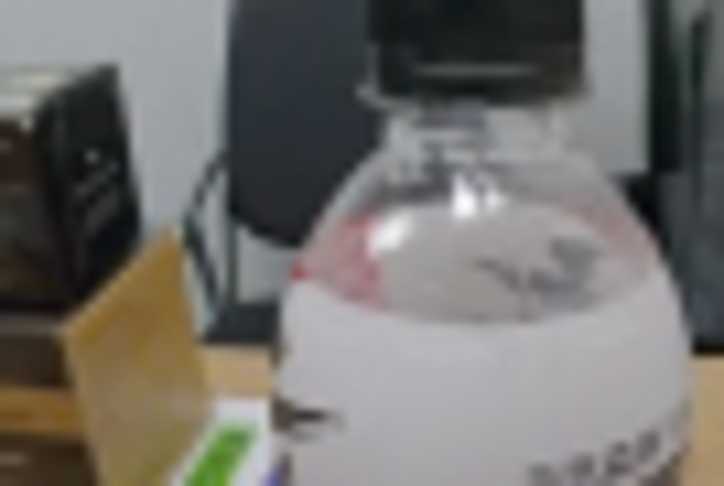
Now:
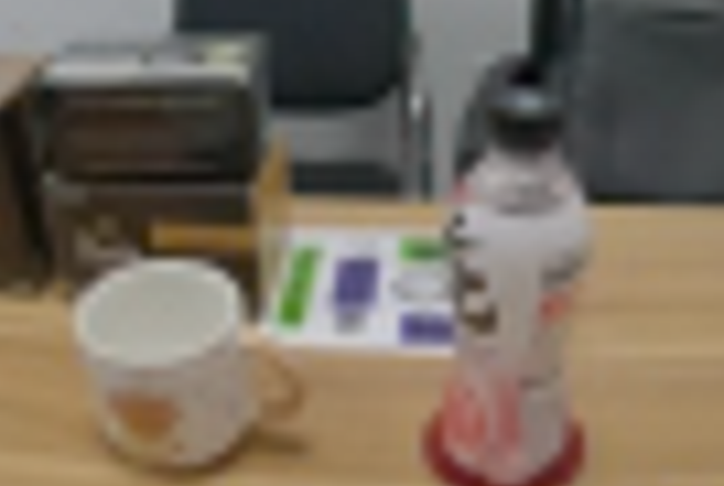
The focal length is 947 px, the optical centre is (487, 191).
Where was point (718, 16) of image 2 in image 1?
out of view
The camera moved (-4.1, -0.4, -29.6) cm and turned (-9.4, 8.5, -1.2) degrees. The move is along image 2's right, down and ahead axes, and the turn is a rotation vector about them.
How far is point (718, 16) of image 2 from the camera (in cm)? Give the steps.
Match in image 1: out of view, so can't triangulate
Estimated depth ≈ 129.5 cm
